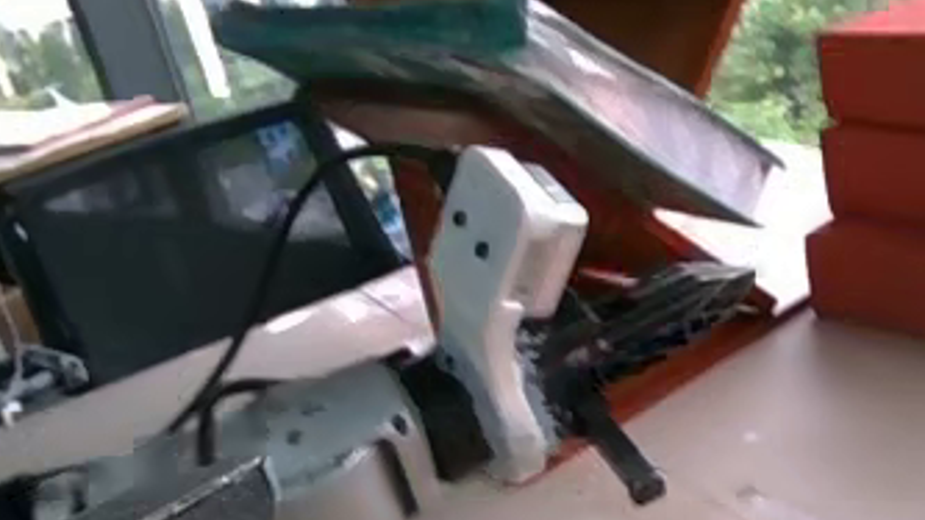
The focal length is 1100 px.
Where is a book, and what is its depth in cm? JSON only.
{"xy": [498, 65], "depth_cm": 39.3}
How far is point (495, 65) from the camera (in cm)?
39.4
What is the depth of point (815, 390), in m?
0.528
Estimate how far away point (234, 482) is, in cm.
9.3
